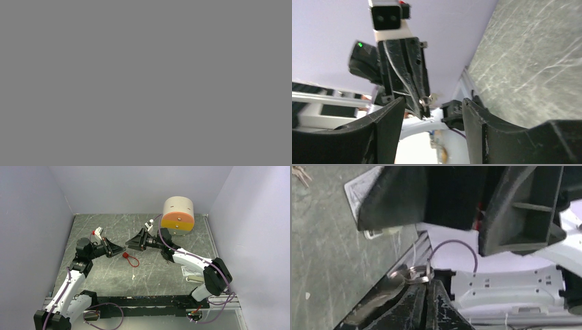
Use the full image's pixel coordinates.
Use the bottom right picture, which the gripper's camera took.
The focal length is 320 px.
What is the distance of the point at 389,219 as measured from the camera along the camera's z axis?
0.177 metres

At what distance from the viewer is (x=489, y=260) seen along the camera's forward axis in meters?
0.887

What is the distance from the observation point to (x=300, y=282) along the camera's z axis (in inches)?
17.39

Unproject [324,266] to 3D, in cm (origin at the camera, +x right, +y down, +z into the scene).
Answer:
(-17.3, 2.9, 49.2)

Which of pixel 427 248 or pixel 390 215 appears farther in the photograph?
pixel 427 248

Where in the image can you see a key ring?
(415, 275)

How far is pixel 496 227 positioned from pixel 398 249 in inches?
23.60

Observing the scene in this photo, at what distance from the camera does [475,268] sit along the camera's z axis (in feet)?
2.980

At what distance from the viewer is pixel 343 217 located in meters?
0.552

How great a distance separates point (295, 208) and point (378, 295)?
0.236 meters

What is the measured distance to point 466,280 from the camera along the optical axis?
58.6cm

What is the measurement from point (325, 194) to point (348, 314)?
20.3 centimetres

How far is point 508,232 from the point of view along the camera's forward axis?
0.544ft

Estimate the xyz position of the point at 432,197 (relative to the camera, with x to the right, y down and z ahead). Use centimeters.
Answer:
(-0.3, -3.6, 22.5)

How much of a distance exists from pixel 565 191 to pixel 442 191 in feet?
0.422

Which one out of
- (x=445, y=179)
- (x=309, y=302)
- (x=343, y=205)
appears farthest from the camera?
(x=343, y=205)

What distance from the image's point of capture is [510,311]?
0.925 m

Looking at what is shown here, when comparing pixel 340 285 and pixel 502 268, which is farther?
pixel 502 268
